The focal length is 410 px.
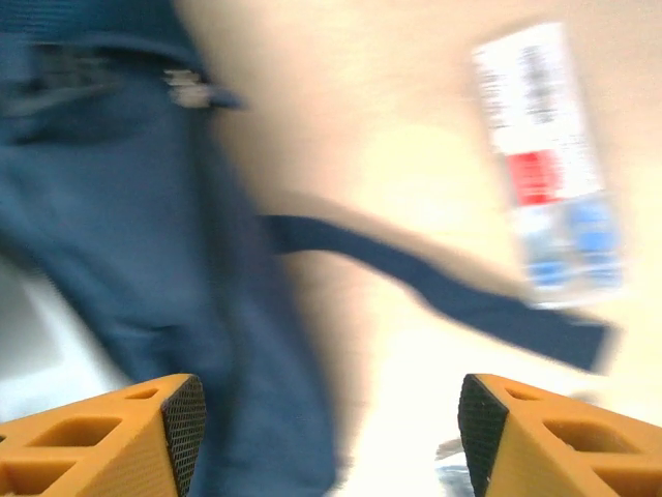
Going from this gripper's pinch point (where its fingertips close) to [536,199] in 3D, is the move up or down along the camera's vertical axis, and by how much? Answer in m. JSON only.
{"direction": "up", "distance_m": 0.059}

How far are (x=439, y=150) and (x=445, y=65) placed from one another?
43 mm

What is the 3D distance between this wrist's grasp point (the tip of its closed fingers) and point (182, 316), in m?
0.117

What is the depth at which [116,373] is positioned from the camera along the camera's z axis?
0.193 metres

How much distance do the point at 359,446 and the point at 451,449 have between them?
0.054 meters

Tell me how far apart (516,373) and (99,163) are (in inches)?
8.76

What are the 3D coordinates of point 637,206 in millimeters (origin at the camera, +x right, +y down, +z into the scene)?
(136, -18, 178)

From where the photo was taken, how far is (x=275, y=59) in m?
0.244

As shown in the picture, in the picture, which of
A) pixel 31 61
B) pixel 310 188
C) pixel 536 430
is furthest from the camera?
pixel 310 188

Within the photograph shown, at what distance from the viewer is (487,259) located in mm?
204

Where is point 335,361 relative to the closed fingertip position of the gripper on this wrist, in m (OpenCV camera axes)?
(0.001, 0.033, 0.149)

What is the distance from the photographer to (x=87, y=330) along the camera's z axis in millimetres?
193

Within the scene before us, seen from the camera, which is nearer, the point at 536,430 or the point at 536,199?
the point at 536,430

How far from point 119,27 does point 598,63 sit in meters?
0.219

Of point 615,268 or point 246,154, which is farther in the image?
point 246,154

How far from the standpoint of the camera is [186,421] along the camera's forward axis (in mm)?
85

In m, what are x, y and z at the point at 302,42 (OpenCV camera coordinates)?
(-0.018, -0.120, 0.237)

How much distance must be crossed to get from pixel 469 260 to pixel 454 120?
7.2 centimetres

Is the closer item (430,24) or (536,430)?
(536,430)

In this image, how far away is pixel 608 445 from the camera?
66mm

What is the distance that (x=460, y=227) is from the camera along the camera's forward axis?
20.9 cm

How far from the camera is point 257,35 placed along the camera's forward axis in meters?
0.248

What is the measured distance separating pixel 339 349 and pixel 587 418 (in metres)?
0.178

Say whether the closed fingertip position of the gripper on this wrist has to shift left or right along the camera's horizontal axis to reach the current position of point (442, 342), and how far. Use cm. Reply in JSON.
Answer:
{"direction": "right", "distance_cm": 5.8}

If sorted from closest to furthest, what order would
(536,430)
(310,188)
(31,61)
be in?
1. (536,430)
2. (31,61)
3. (310,188)

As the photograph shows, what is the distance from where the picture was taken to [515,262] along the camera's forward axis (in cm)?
19.9

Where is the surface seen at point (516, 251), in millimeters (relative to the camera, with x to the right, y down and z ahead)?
(91, 2, 199)
